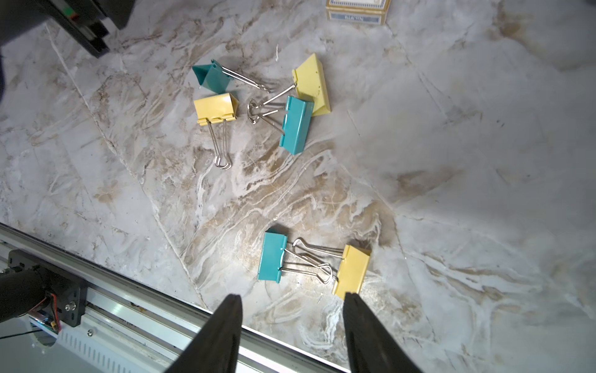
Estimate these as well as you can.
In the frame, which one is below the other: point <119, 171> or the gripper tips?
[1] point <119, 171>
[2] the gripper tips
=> 2
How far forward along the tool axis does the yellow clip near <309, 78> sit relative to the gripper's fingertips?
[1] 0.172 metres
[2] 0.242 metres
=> 1
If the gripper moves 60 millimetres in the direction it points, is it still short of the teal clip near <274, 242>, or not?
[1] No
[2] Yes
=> 2
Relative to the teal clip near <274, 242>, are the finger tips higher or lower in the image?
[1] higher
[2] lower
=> 2
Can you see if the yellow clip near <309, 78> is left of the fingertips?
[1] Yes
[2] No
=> 2
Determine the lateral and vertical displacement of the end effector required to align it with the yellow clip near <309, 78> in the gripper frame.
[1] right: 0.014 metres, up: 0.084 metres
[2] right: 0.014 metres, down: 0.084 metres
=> 1
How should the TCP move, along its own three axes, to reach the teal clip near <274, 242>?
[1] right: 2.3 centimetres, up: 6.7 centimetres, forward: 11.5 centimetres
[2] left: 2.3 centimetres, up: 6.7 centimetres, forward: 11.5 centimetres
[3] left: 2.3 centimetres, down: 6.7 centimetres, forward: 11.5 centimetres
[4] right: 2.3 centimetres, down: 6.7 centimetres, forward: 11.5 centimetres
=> 3
